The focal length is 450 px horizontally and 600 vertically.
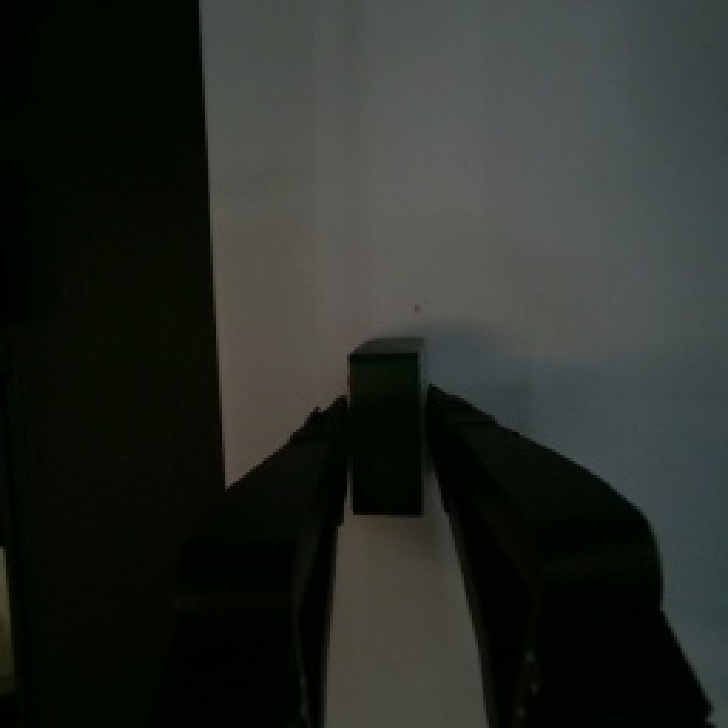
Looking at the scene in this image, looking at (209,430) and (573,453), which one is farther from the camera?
(209,430)

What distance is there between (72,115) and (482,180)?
16.1 cm

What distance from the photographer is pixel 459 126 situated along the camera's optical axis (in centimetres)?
15.5

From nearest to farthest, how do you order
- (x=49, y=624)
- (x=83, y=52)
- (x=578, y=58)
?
1. (x=578, y=58)
2. (x=83, y=52)
3. (x=49, y=624)

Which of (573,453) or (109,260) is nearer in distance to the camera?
(573,453)

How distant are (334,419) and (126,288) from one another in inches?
4.27

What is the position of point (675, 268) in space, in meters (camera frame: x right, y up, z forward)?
(0.104, 0.024, 0.148)

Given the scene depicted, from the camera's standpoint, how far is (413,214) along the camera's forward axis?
0.523 ft

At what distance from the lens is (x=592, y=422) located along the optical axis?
15.6 centimetres

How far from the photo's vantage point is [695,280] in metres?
0.147

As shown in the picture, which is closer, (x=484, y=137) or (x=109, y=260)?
(x=484, y=137)

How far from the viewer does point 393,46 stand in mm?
156

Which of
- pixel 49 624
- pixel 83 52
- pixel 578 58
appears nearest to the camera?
pixel 578 58

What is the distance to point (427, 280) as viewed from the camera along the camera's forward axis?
0.526 feet

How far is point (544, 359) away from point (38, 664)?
0.238 metres

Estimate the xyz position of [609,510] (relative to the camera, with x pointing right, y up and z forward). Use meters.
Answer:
(0.042, -0.019, 0.076)

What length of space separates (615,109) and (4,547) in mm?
278

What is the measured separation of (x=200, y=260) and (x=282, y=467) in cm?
10.0

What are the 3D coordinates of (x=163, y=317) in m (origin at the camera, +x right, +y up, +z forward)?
(-0.081, 0.014, 0.177)

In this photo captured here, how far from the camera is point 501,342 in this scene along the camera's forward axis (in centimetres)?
15.8

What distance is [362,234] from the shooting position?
0.163 metres

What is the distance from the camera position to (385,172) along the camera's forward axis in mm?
160
